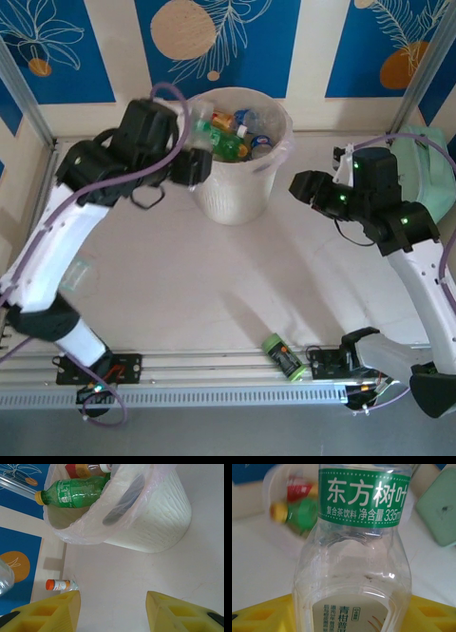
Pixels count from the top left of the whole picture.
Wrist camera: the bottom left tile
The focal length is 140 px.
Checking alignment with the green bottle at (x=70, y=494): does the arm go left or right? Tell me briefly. Left.
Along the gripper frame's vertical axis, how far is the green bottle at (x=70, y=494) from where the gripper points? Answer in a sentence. I'd say 4.6 cm up.
